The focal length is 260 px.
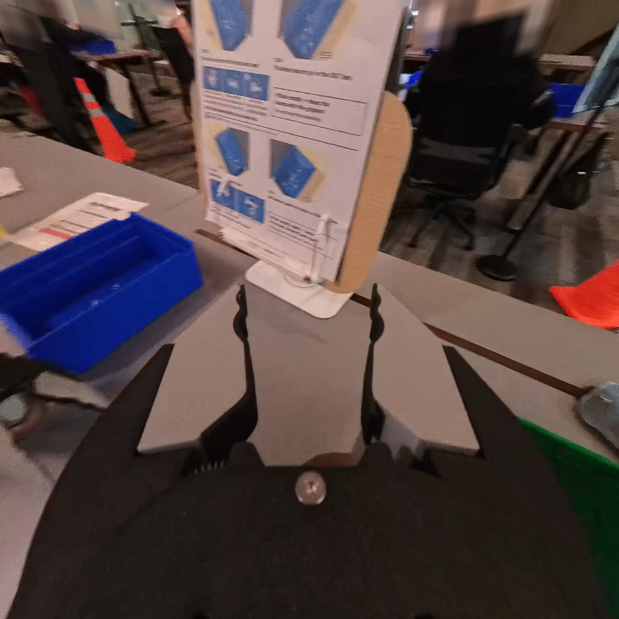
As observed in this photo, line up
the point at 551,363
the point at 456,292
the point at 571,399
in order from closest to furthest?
1. the point at 571,399
2. the point at 551,363
3. the point at 456,292

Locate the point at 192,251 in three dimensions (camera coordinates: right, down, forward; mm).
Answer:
(-221, -109, 490)

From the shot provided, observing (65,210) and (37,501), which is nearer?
(37,501)

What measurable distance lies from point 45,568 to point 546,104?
2.002m

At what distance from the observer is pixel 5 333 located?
484 mm

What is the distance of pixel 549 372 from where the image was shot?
0.419m

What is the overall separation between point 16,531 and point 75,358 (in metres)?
0.210

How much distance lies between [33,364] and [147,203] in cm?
64.3

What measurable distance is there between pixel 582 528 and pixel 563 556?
0.350 metres

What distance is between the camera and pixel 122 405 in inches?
2.71

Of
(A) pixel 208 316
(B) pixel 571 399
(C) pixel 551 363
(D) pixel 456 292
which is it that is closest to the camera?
(A) pixel 208 316

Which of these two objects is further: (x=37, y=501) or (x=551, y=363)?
(x=551, y=363)

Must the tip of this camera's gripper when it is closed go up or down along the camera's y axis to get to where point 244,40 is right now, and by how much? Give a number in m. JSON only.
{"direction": "up", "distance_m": 0.303}

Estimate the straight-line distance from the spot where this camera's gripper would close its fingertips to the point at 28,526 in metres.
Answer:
0.450

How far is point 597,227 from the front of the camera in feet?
6.606

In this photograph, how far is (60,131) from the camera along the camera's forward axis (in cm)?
171.2

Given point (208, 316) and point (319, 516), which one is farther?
point (208, 316)

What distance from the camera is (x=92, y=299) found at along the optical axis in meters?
0.532

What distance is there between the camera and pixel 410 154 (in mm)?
1671

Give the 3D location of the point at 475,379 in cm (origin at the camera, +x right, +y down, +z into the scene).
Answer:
(5.0, 2.1, 7.8)

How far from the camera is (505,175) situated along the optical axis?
2.626m

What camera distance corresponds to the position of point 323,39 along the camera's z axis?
262 mm

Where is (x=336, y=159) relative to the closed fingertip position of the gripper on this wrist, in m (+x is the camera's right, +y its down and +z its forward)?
(0.032, -0.160, 0.149)

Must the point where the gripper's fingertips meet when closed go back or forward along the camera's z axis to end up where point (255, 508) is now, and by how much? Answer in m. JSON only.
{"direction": "back", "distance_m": 0.106}

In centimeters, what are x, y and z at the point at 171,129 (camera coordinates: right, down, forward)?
(-191.5, -249.2, 360.1)

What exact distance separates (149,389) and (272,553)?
0.053 meters

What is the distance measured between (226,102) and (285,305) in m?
0.327
